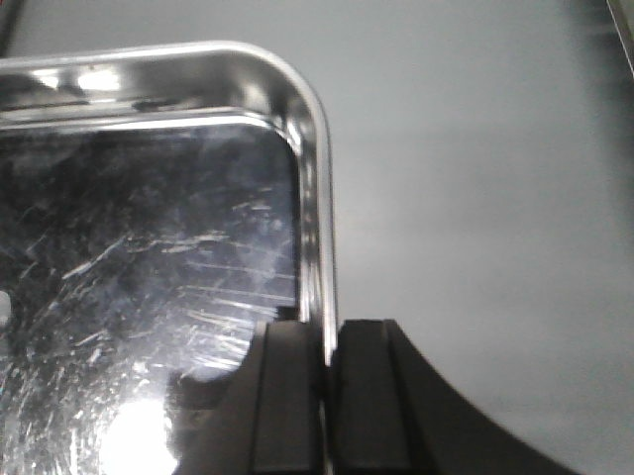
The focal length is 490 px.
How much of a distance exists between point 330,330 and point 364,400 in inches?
1.16

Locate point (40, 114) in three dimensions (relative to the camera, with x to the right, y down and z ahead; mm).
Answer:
(-94, -36, 168)

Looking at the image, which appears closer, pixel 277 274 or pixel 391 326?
pixel 391 326

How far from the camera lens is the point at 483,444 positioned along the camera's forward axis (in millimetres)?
70

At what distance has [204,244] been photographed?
15.7cm

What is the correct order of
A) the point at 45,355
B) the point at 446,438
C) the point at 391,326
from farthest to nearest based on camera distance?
the point at 45,355
the point at 391,326
the point at 446,438

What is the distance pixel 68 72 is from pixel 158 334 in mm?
85

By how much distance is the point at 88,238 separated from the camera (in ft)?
0.524

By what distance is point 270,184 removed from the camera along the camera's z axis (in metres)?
0.161

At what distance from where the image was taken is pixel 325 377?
99 millimetres

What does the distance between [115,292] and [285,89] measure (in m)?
0.082

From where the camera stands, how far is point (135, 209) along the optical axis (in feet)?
0.529

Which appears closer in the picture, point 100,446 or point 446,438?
point 446,438

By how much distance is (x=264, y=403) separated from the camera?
0.085 meters

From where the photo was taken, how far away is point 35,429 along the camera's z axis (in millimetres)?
142

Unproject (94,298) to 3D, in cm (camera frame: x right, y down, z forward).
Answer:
(-6.9, 2.4, 15.4)

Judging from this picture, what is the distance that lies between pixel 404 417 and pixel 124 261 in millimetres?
108

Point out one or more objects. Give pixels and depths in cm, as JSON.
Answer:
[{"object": "silver tray", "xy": [149, 247], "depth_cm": 15.8}]
